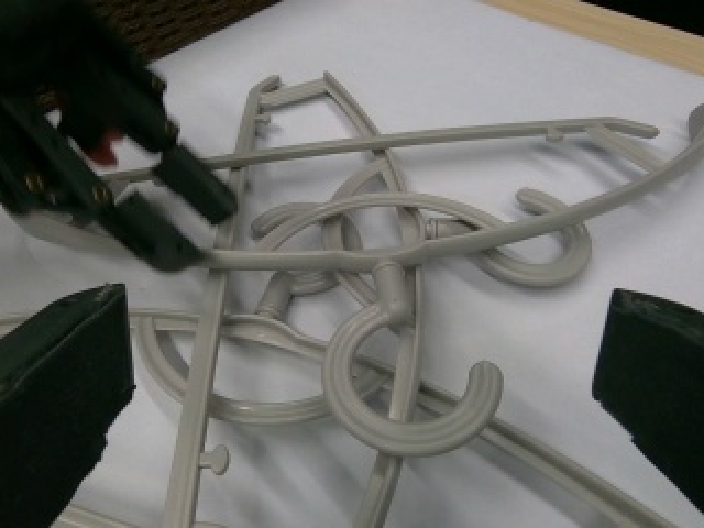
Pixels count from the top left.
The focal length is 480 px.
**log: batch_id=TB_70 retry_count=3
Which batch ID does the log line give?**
TB_70

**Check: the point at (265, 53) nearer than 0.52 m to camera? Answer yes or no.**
Yes

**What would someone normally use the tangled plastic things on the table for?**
They are normally used for hanging up clothes.

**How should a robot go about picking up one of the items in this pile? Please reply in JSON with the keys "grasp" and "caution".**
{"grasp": "Close the jaws on an exposed part of the top hanger, such as its hook, and lift slowly.", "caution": "The hangers overlap and may catch on each other, so ease one free before pulling it away."}

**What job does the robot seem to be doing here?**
It seems to be picking up or separating hangers from a tangled pile.

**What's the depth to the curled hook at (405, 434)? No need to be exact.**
~0.17 m

